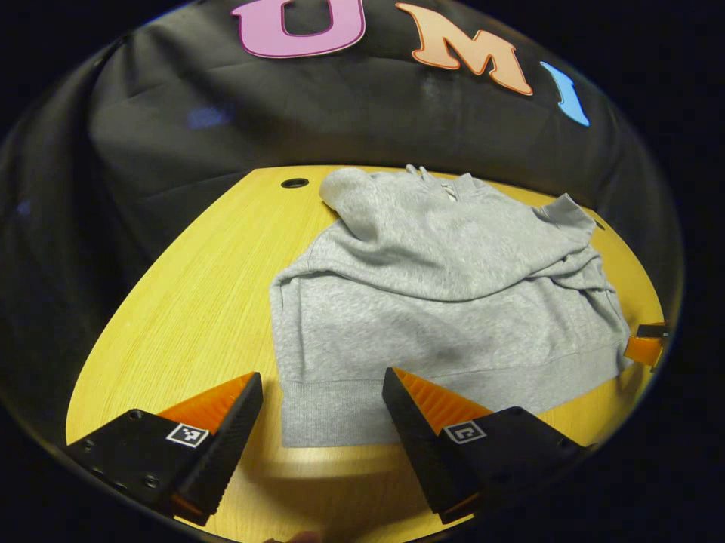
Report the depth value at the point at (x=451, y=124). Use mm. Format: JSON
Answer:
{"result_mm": 428}
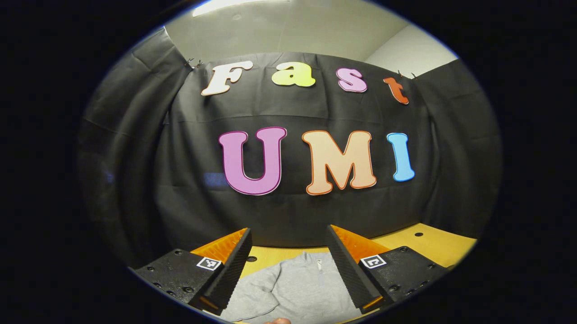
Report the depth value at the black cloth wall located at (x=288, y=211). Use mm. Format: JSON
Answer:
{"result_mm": 584}
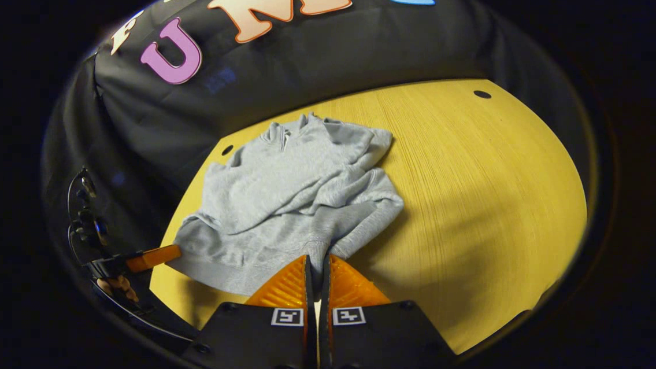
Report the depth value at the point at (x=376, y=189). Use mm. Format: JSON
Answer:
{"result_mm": 264}
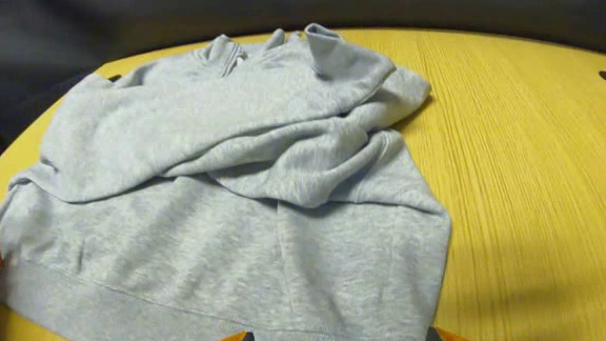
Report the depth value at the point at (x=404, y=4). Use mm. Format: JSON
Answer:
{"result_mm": 497}
